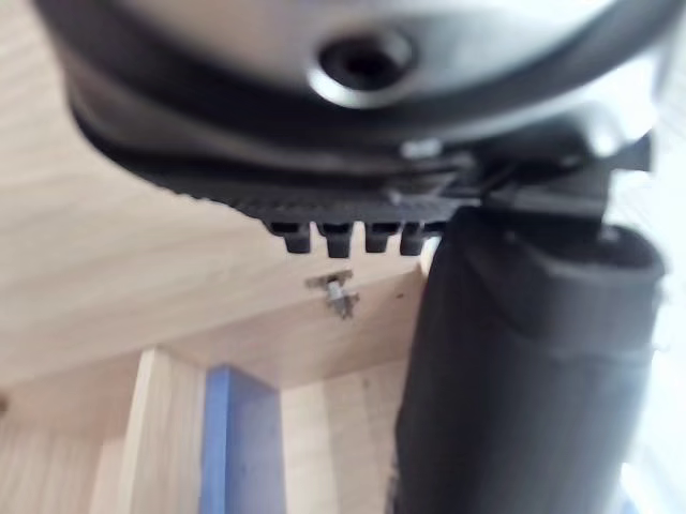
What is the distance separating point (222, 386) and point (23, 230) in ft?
1.055

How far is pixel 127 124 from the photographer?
0.046 m

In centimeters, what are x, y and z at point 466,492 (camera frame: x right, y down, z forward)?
(1.9, 3.8, 5.6)

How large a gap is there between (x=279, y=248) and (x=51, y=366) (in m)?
0.336

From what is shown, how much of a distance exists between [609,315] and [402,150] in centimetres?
3.7

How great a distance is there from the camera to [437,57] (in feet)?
0.126

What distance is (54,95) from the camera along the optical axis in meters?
0.202

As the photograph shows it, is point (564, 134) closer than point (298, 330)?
Yes

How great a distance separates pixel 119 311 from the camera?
1.116 ft

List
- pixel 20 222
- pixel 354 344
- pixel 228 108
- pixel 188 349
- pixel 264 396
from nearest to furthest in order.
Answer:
pixel 228 108 → pixel 20 222 → pixel 188 349 → pixel 354 344 → pixel 264 396

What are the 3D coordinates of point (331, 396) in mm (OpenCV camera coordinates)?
(-51, 238, 635)

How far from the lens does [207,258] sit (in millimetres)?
309

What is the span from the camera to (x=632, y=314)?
4.2 cm

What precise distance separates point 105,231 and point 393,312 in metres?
0.325

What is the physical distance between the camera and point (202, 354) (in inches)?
16.87

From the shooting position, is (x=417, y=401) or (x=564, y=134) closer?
(x=564, y=134)

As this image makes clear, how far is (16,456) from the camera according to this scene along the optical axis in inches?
20.58

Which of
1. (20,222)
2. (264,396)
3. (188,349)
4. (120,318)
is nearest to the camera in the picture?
(20,222)

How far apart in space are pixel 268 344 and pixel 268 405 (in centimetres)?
21.4

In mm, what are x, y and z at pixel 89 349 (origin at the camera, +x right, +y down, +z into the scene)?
(-317, 85, 377)

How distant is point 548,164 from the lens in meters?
0.048

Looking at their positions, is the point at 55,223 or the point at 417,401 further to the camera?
the point at 55,223

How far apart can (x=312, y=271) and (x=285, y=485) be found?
0.458 m
